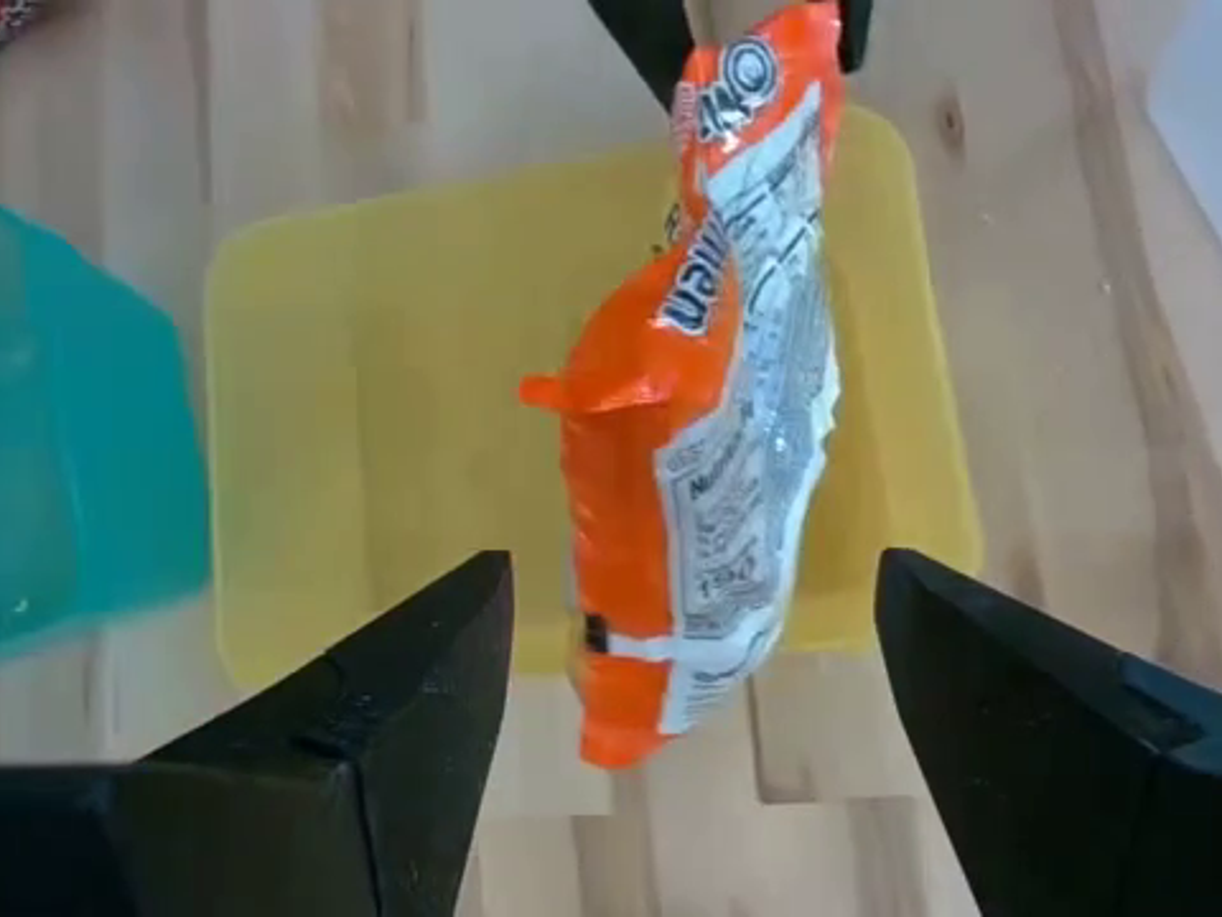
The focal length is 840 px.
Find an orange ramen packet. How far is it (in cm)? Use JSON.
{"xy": [696, 319], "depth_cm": 12.1}
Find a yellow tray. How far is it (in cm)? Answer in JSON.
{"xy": [406, 296], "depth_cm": 28.5}
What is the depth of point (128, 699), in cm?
28.4
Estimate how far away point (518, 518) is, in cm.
26.7
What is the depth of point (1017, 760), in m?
0.082
